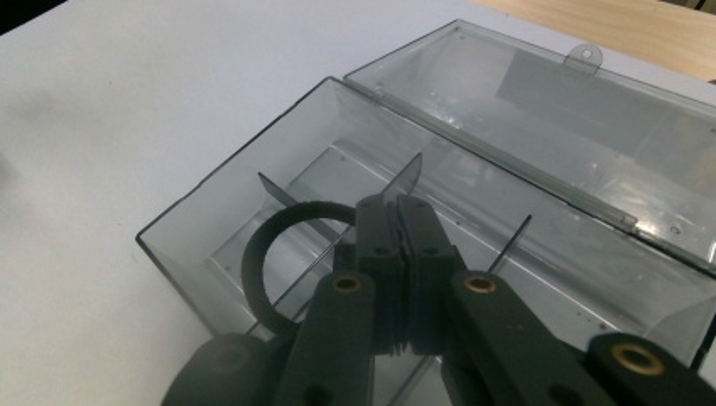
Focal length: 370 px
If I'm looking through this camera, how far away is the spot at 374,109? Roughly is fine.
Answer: about 7 inches
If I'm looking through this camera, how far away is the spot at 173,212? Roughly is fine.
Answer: about 6 inches
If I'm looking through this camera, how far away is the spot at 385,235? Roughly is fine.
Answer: about 3 inches
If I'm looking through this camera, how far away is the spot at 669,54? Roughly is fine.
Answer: about 10 inches
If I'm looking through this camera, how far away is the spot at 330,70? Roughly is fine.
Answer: about 10 inches
